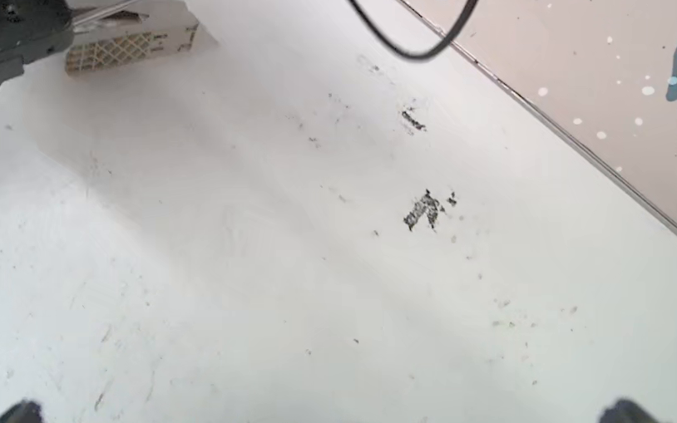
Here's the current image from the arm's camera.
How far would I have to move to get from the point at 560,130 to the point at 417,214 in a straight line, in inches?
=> Around 11.6 in.
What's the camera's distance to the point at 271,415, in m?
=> 0.341 m or so.
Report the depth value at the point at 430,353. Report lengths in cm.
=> Looks like 41.1 cm.
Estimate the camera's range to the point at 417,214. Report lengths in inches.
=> Depth: 18.4 in.
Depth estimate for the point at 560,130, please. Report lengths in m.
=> 0.664 m, roughly.
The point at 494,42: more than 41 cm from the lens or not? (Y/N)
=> Y
